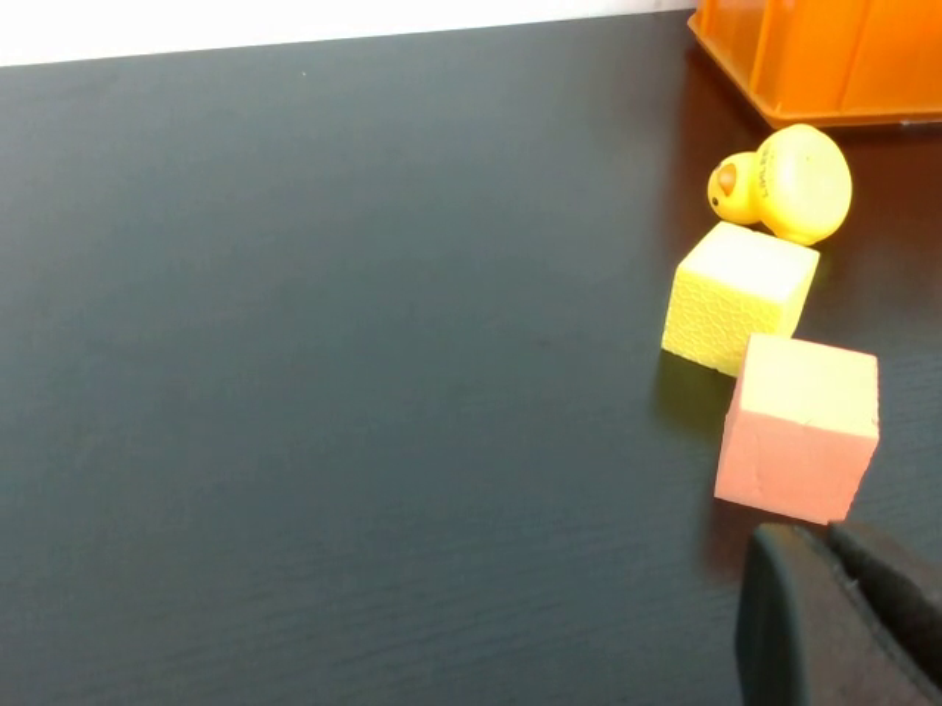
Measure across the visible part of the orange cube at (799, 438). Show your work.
Actual size ≈ 4.8 cm
Edges: (783, 514), (821, 344)
Size in the image = sqrt((821 - 783)^2 + (514 - 344)^2) = 174 px
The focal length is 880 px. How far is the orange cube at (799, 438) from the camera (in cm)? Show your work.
Depth = focal length * actual size / size in the image = 880 * 4.8 / 174 = 24.3 cm
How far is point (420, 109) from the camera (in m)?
0.438
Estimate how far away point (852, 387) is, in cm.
23.2
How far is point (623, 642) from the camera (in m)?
0.213
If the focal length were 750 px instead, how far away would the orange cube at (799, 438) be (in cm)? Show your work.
Depth = focal length * actual size / size in the image = 750 * 4.8 / 174 = 20.7 cm
